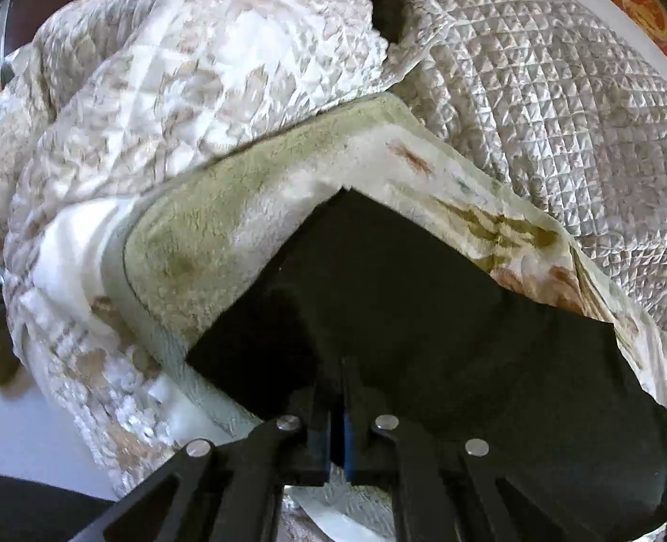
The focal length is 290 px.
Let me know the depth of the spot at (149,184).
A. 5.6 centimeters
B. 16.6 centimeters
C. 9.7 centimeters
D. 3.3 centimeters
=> B
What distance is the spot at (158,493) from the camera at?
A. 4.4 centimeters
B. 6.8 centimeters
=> A
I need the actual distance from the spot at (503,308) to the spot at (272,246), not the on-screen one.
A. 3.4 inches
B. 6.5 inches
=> B
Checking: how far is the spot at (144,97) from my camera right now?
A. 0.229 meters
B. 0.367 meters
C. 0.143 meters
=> C
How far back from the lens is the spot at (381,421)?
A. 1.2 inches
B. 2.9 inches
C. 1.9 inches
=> B
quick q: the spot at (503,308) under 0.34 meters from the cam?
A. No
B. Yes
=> B
